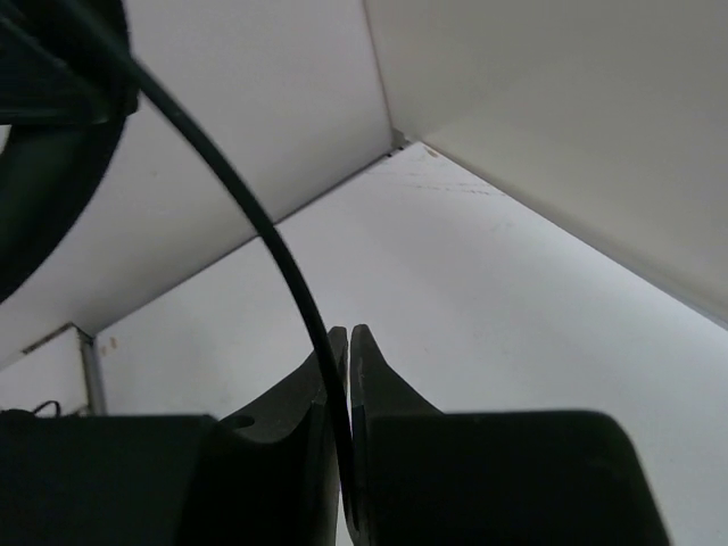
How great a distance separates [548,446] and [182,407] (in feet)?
2.193

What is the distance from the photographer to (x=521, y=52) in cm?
54.9

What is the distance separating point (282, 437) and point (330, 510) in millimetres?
33

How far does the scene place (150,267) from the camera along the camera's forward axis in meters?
0.846

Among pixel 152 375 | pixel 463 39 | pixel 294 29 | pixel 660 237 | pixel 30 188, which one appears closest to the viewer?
pixel 30 188

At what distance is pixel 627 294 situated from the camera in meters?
0.554

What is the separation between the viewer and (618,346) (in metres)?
0.513

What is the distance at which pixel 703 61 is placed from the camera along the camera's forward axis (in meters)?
0.384

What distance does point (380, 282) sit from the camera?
0.675 meters

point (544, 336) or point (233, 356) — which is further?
point (233, 356)

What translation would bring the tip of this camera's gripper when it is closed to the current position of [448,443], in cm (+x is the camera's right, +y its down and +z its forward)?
(1.1, -0.7, -11.7)

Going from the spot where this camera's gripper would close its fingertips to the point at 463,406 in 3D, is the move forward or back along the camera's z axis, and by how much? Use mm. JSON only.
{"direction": "forward", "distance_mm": 367}

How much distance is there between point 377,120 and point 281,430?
945mm

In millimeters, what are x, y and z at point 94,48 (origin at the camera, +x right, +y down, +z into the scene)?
(-90, -76, 147)

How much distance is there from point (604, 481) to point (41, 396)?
0.868 m

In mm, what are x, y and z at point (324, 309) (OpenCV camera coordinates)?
(-61, 50, 669)

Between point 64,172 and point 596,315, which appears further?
point 596,315

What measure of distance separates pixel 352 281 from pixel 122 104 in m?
0.540

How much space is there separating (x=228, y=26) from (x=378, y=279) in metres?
0.458

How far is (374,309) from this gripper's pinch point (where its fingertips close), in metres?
0.495

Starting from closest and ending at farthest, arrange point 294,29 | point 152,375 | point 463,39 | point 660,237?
point 660,237 < point 463,39 < point 152,375 < point 294,29

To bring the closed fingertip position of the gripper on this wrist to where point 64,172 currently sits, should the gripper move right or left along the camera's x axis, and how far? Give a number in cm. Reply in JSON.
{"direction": "left", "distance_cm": 11.0}

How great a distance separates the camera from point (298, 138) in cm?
86.7

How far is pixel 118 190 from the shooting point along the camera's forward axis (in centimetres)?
73.8

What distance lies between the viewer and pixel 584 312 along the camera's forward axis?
553mm

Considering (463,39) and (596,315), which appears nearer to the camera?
(596,315)

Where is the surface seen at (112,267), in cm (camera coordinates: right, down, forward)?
(-45.8, -1.5, 80.4)
